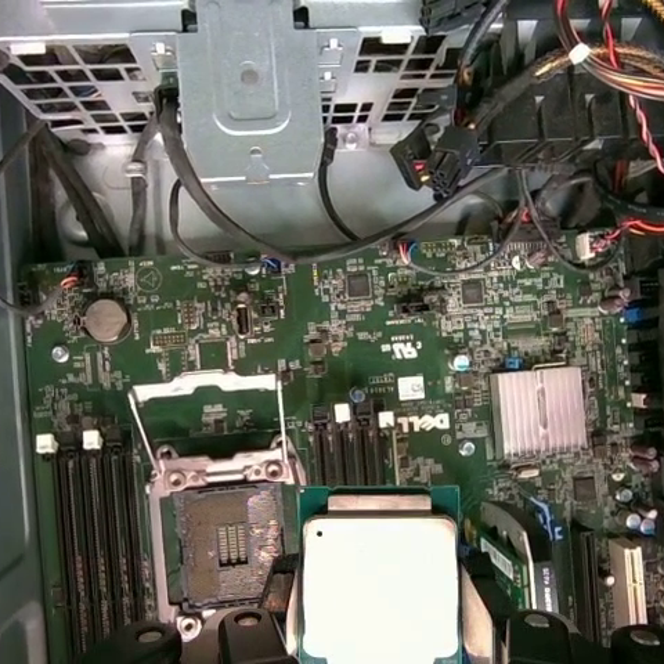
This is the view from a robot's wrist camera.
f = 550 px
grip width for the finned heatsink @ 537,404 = 4.5cm.
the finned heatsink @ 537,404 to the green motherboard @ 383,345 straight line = 8.2cm.
